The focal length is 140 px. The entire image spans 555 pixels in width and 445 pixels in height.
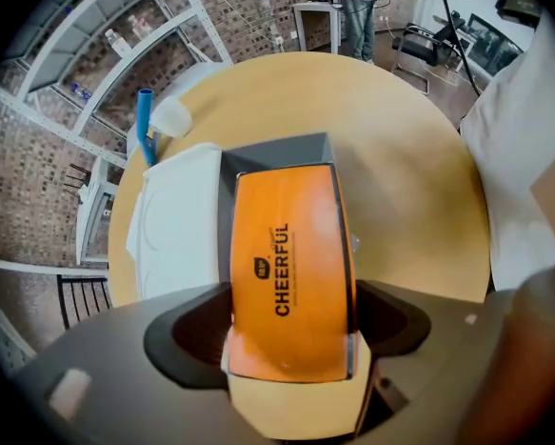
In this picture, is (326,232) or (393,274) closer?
(326,232)

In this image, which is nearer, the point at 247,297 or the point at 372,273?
the point at 247,297

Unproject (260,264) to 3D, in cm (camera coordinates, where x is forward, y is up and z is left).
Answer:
(9.6, -2.9, 1.2)

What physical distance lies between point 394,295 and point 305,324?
56mm

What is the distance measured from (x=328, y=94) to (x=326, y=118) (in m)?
0.069

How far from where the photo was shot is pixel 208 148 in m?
0.125

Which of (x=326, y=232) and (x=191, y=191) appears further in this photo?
(x=191, y=191)

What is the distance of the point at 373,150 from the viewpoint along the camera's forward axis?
0.516 ft

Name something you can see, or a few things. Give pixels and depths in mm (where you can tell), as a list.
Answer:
- grey open container [280,152]
- orange tissue pack [290,277]: 90 mm

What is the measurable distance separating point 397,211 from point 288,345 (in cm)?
17.5

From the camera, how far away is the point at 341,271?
8.5 centimetres

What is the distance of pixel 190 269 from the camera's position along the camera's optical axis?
0.110 meters

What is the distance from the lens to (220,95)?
271mm

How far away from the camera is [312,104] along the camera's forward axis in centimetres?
19.6

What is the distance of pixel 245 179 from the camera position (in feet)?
0.360

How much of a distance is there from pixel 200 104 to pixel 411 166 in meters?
0.478

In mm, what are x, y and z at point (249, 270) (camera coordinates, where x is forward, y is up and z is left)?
(97, -33, 19)

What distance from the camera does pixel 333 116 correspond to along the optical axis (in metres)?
0.182
